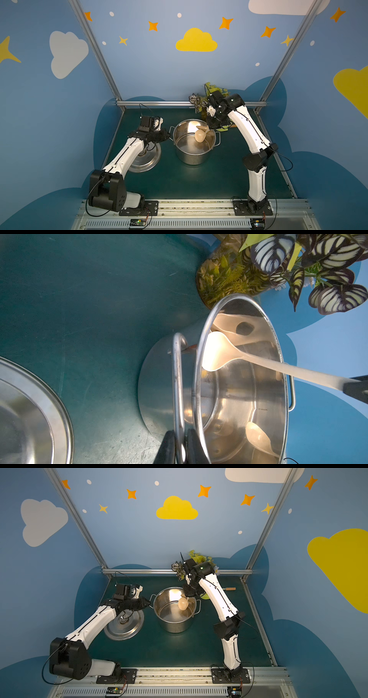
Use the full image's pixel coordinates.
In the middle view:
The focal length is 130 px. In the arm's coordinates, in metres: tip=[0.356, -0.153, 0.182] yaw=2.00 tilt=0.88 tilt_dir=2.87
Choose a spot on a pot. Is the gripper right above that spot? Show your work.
Pot: at (239, 393)
Going straight down, the gripper lands at: (182, 427)
Gap right in the image ≈ 0.256 m
Gap up in the image ≈ -0.005 m, after correcting for the viewing angle (in raw pixels, the point is above the landing spot)
Image right, in the arm's axes = (cos(yaw), sin(yaw)) = (cos(2.00), sin(2.00)) = (-0.416, 0.909)
Image up, in the arm's axes = (-sin(yaw), cos(yaw)) = (-0.909, -0.416)
Move = gap right × image right + gap up × image up = 0.256 × (-0.416, 0.909) + (-0.005) × (-0.909, -0.416) = (-0.102, 0.235) m
Target = tip + move = (0.356, -0.153) + (-0.102, 0.235) = (0.254, 0.082) m
Length of the move = √((-0.102)² + 0.235²) = 0.256 m
Lined up (within 0.02 m)? 0.256 ≥ 0.02, so no
